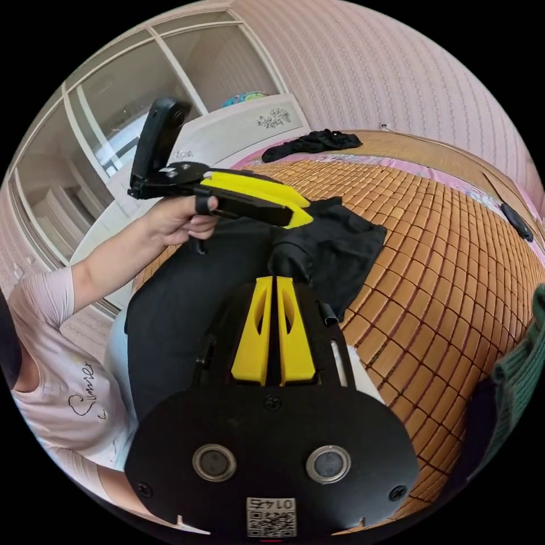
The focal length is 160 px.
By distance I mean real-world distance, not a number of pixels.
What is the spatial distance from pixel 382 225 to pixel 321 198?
0.204m

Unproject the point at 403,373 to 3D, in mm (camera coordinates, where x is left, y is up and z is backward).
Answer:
(-165, -121, -142)

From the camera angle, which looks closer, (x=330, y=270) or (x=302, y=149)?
(x=330, y=270)

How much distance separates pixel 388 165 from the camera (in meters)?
0.455

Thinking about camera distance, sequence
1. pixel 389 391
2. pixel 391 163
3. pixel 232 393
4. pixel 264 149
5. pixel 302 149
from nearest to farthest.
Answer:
pixel 232 393
pixel 389 391
pixel 391 163
pixel 302 149
pixel 264 149

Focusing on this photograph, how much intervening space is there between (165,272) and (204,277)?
220 millimetres

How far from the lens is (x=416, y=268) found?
0.208 metres

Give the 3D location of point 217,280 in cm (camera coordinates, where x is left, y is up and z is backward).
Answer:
(13.1, -0.4, -36.0)

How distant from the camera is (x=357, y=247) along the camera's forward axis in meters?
0.269

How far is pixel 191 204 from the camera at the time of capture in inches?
5.32

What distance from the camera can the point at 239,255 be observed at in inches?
15.08

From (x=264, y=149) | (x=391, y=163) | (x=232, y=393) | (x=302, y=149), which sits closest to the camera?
(x=232, y=393)

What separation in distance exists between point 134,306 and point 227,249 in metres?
0.439

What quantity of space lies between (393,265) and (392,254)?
27 millimetres

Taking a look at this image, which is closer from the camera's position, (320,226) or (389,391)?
(389,391)

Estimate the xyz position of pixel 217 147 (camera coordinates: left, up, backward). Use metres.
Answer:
(0.545, 1.262, -1.182)

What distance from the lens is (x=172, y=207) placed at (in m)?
0.143

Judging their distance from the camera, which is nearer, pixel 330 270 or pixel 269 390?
pixel 269 390

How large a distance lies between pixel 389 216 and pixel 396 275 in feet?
0.564

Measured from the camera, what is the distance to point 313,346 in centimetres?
6.8

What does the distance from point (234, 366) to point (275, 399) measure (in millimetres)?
22

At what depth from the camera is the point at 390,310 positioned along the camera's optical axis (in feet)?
0.637

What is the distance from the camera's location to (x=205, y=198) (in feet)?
0.428
